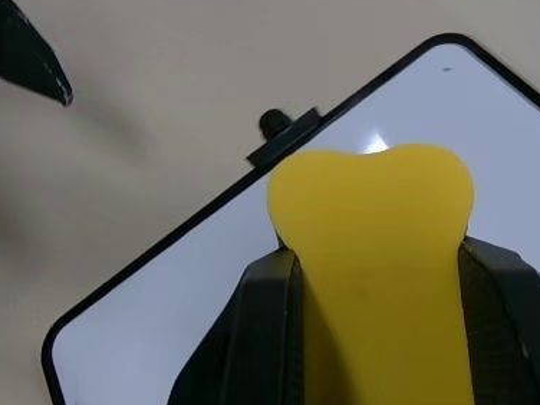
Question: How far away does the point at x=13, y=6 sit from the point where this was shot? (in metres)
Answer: 0.214

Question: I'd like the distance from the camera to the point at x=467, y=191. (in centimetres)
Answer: 10.1

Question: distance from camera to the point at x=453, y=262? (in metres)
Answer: 0.095

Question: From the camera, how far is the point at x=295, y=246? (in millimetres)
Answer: 98

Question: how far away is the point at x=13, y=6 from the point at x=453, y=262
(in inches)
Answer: 7.5

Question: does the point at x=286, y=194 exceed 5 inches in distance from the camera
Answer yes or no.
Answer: No.

